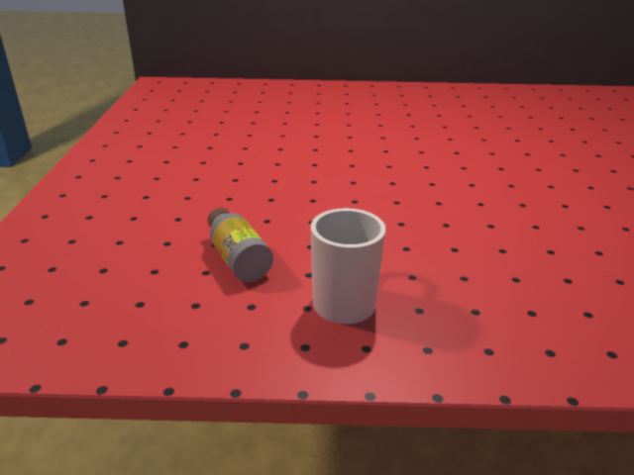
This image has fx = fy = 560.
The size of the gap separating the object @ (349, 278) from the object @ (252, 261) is 5.6 cm.
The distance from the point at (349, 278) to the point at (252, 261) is 12.4 cm.
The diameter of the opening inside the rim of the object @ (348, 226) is 6.2 cm.
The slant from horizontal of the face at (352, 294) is 88 deg.
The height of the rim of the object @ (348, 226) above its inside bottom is 8.8 cm.
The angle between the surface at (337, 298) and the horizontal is 88 deg.
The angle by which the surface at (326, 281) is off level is 88 deg.
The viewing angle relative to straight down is 58 deg.
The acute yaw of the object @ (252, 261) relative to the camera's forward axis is 29 deg.
